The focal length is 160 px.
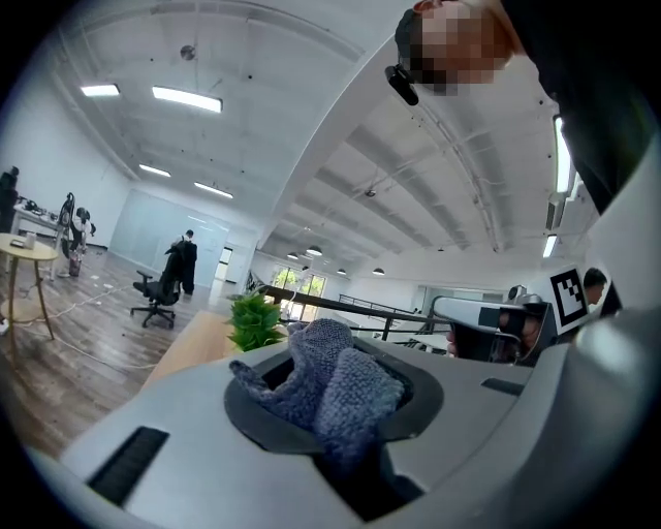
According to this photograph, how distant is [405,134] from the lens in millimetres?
1931

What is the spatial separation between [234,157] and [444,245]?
739.4 cm

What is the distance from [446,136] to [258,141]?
11.415 ft

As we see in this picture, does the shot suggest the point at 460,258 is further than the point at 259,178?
Yes

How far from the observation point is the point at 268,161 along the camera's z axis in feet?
10.992

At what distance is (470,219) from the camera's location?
3.250 meters

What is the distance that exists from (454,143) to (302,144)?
2.672 m

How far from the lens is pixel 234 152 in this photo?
3.086 m

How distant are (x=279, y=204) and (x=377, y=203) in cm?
288.9

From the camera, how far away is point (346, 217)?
532.0cm

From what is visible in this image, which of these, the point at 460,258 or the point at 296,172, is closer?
the point at 296,172

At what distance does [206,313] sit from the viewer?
2.694 feet

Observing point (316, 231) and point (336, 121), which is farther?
point (316, 231)

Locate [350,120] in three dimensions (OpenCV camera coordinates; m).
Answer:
(0.136, -0.941, 0.810)

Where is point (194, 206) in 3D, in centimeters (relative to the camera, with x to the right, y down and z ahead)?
(-446.4, -189.4, 404.2)

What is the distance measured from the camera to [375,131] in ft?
6.730

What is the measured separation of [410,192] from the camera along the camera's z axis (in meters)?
3.008

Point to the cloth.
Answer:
[328,385]
